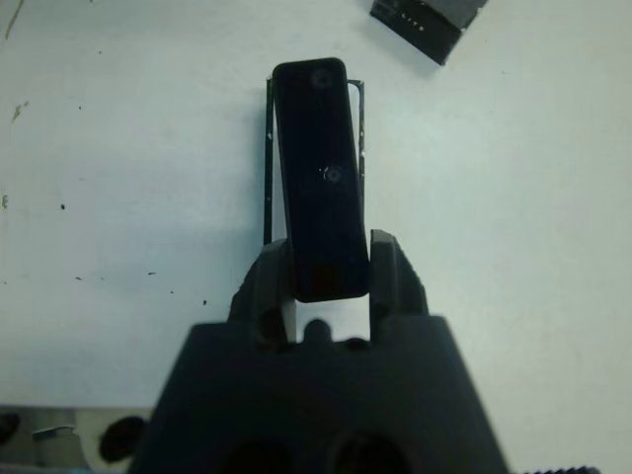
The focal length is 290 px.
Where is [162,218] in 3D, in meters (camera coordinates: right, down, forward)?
(-0.088, -0.018, 0.156)

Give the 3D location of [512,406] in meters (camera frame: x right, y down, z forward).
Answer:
(0.109, 0.090, 0.170)

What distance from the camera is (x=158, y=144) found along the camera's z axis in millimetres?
158

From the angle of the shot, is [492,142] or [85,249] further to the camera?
[492,142]

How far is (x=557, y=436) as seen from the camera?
0.172 m

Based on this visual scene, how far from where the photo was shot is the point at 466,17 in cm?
15.3

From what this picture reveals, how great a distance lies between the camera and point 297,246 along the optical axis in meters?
0.110

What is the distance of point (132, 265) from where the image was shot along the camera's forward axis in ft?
0.504

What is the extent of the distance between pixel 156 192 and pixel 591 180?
0.854 ft

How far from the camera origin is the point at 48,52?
0.506ft

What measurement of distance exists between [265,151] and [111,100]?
0.087 metres

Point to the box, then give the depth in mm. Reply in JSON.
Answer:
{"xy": [266, 168], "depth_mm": 160}

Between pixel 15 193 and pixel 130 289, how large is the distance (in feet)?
0.262

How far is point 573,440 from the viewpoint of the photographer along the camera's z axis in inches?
6.79

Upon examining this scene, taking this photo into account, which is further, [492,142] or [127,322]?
[492,142]

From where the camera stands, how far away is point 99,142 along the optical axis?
15.5cm

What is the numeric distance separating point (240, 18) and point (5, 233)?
173 millimetres

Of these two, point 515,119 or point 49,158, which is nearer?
point 49,158
